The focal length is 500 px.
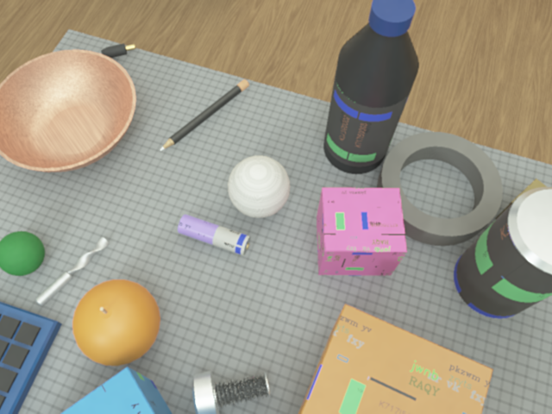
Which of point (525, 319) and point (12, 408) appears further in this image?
point (525, 319)

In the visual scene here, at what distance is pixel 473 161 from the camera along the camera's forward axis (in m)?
0.474

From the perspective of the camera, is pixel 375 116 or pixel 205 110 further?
pixel 205 110

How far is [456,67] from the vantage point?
171.1 cm

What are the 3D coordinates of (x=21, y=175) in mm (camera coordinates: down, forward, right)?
(-32, 491, -254)

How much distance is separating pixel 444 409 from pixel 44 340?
31.3 cm

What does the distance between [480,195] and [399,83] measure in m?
0.152

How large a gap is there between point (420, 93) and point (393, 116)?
4.381 ft

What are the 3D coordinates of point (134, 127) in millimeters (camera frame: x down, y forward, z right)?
(-84, 517, -149)

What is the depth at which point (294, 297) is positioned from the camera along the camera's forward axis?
17.31 inches

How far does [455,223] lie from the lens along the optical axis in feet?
1.463

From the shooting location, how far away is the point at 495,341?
16.75 inches

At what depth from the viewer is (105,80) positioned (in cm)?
51.6

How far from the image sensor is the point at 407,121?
1614 mm

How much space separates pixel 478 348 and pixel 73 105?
45.7 centimetres

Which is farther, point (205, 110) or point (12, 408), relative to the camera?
point (205, 110)

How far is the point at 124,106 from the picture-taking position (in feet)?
1.654

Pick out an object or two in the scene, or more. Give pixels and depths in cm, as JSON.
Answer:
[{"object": "plug", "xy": [117, 50], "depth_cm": 54.9}, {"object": "bottle", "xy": [371, 88], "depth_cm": 38.1}, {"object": "pen", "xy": [206, 114], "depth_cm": 51.5}]
